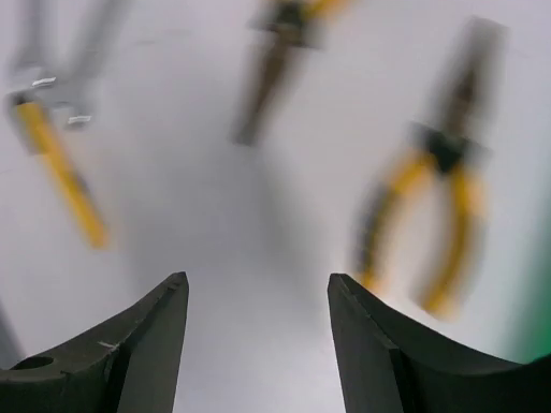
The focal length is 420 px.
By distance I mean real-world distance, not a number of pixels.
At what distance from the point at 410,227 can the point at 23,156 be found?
0.762 ft

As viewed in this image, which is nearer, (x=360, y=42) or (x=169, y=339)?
(x=169, y=339)

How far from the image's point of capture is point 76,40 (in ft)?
0.83

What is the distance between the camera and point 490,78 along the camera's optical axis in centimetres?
24.6

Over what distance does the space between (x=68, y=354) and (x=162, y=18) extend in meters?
0.23

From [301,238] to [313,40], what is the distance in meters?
0.12

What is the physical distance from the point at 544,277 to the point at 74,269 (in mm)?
268

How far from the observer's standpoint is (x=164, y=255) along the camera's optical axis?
242 mm

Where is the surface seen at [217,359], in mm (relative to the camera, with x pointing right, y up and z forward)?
(-33, -88, 237)

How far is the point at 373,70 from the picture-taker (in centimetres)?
24.7

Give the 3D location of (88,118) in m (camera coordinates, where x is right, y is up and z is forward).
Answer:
(-0.112, 0.053, 0.249)

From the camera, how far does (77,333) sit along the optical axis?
0.24m

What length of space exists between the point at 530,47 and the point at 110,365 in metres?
0.27

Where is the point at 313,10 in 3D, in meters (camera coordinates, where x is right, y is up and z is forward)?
(0.022, 0.115, 0.251)

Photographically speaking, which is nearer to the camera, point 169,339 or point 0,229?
point 169,339

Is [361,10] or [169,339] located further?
[361,10]

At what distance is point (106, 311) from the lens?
0.24m

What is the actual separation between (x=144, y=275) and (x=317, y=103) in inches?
5.56

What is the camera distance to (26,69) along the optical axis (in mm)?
252

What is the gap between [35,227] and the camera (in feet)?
0.81

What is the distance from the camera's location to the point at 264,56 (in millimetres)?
249
